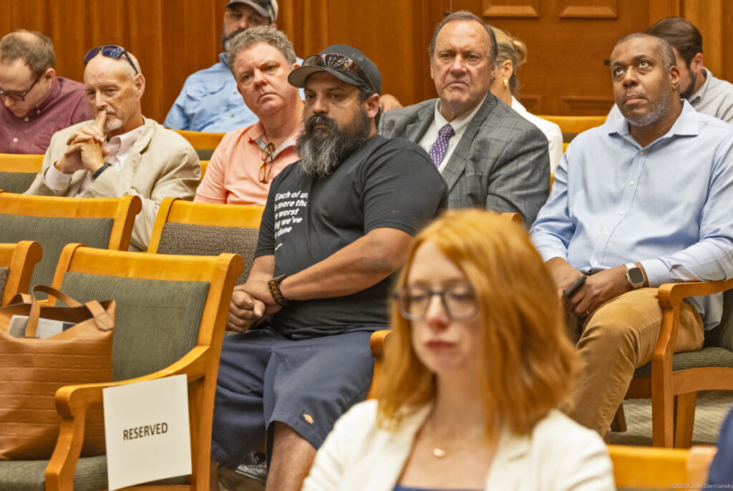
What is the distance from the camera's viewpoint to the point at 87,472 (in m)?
3.70

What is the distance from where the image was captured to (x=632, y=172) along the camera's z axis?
5.43 meters

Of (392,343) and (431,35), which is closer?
(392,343)

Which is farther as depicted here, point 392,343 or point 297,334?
point 297,334

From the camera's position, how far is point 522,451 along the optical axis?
6.49 feet

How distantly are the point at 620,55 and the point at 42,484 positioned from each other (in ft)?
8.82

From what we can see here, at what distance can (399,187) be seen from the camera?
470cm

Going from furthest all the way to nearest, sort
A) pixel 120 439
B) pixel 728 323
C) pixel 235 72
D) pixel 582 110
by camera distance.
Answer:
pixel 582 110
pixel 235 72
pixel 728 323
pixel 120 439

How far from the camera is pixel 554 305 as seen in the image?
2.05 metres

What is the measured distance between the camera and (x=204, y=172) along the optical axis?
301 inches

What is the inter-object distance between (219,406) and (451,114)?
2.26 meters

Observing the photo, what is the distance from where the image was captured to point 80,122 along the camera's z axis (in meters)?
8.95

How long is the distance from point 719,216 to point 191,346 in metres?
1.62

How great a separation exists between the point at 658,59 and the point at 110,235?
5.81 ft

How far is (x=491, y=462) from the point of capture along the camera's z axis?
203 cm

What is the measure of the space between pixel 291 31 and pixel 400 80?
0.76 m

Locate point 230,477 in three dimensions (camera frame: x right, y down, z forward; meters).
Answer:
(-0.43, 0.73, 5.63)

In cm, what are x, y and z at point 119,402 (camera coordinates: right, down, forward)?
(-51, 32, 369)

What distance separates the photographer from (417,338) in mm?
2051

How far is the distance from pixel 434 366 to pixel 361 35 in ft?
29.5

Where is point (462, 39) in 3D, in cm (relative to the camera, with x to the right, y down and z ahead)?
(35, -76, 660)

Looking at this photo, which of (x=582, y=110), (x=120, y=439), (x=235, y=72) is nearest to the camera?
(x=120, y=439)
